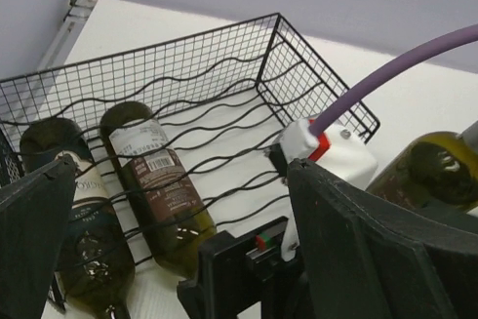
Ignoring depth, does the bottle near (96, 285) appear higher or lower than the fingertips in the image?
lower

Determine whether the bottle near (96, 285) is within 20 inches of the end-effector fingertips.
yep

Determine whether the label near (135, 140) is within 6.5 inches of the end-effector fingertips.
nope

